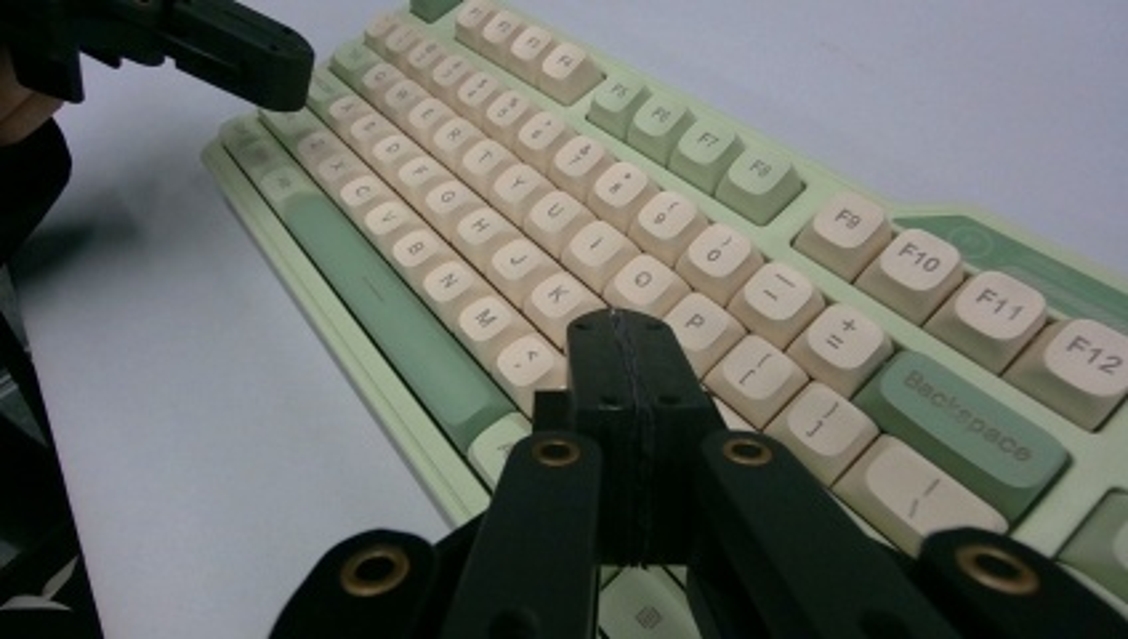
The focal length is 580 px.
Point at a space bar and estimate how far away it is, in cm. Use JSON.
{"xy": [464, 400], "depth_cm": 15.0}
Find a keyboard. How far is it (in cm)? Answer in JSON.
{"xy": [498, 190], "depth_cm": 18.7}
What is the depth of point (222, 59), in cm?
18.3
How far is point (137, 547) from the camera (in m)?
0.174
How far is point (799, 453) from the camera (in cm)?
12.8
